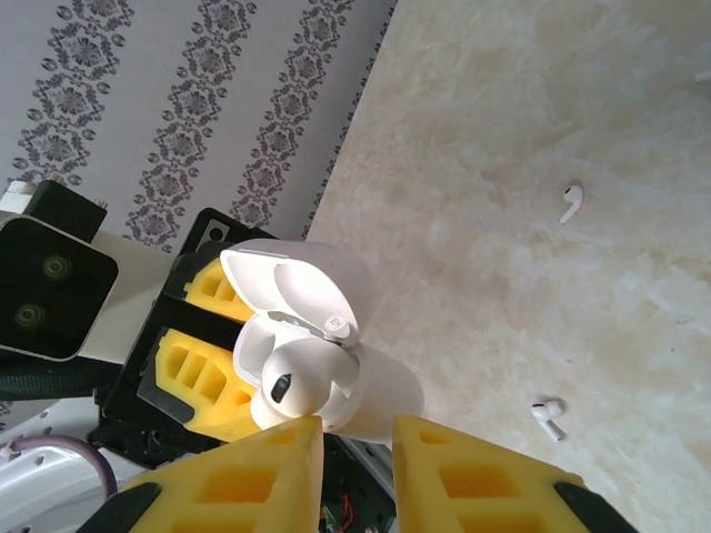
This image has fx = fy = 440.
From the lens, the earbud seen at (294, 383) is about 9.3 cm away.
In this photo, of pixel (662, 448) and pixel (626, 200), the more distant one is pixel (626, 200).
From the lens, pixel (362, 271) is about 9.4 cm away.
Measured from the camera, pixel (419, 37) is 58.5 cm away.
Going straight from the earbud seen at (294, 383) to pixel (662, 448) covers 31.1 cm.
Pixel (103, 193) sits 57.3 cm from the camera.
